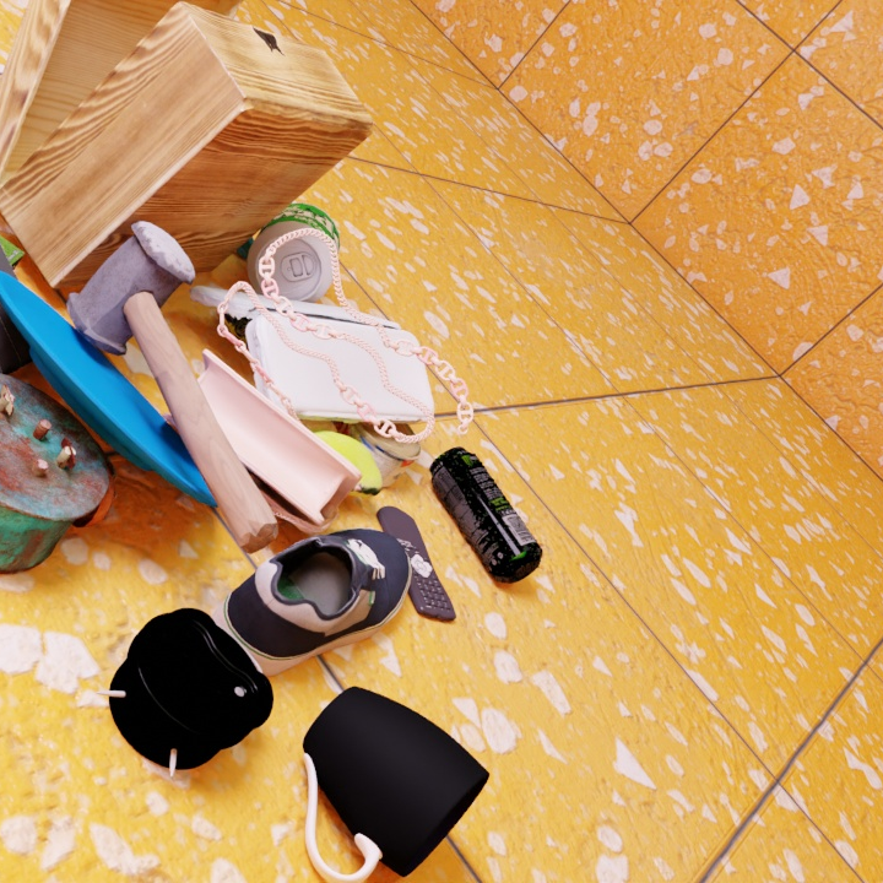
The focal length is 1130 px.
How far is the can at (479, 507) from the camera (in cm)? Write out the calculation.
Edges: (442, 453), (526, 577)
Actual span across the view ≈ 14.2 cm
Apparent span = √((526 − 442)² + (577 − 453)²) = 150 px
Distance = focal length × actual span ÷ apparent span = 1130 × 14.2 ÷ 150 = 107.0 cm
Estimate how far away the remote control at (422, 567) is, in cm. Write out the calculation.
Edges: (389, 506), (439, 621)
Actual span across the view ≈ 10.9 cm
Apparent span = √((439 − 389)² + (621 − 506)²) = 125 px
Distance = focal length × actual span ÷ apparent span = 1130 × 10.9 ÷ 125 = 98.5 cm
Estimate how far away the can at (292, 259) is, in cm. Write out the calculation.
Edges: (293, 202), (293, 300)
Actual span across the view ≈ 10.1 cm
Apparent span = 300 − 202 = 98 px
Distance = focal length × actual span ÷ apparent span = 1130 × 10.1 ÷ 98 = 116.5 cm
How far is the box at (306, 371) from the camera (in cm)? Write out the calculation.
Edges: (191, 297), (409, 332)
Actual span across the view ≈ 20.0 cm
Apparent span = √((409 − 191)² + (332 − 297)²) = 221 px
Distance = focal length × actual span ÷ apparent span = 1130 × 20.0 ÷ 221 = 102.3 cm
